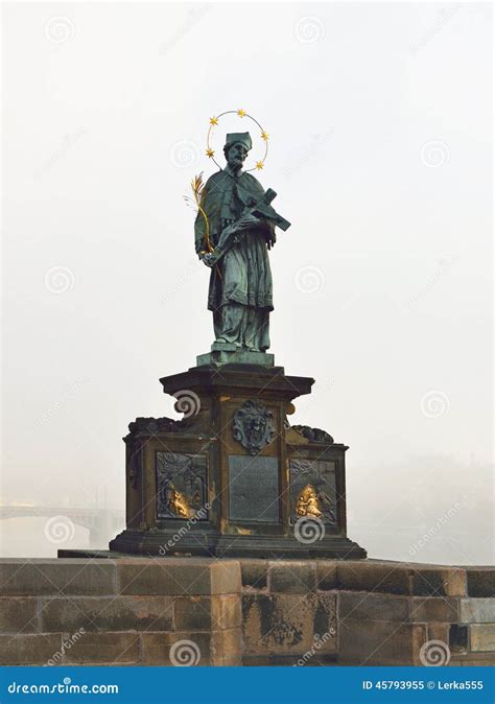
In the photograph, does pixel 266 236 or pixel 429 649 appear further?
pixel 266 236

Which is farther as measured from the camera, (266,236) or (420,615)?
(266,236)

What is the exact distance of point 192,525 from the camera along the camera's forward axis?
15.7 metres

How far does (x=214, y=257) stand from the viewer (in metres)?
16.9

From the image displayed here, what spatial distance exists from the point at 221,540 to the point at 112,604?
2.52 meters

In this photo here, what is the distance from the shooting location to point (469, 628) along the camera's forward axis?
14359mm

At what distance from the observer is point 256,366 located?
1648 cm

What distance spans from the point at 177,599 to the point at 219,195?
5957mm

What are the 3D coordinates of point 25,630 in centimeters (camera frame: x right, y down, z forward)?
(-228, 286, 1298)

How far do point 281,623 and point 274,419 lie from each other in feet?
9.26

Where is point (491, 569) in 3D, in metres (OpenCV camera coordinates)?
(2.81, 2.51, 14.56)

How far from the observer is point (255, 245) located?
1712 cm

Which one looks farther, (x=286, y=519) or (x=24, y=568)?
(x=286, y=519)

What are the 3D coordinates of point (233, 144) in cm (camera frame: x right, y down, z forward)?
(-19, -284, 1731)

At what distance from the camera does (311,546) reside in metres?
16.2

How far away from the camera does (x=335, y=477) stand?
16891 millimetres

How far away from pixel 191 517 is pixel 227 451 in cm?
97

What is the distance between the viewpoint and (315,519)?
16.5 m

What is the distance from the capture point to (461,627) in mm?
14336

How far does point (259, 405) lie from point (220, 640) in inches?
141

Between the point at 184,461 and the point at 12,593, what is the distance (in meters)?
3.51
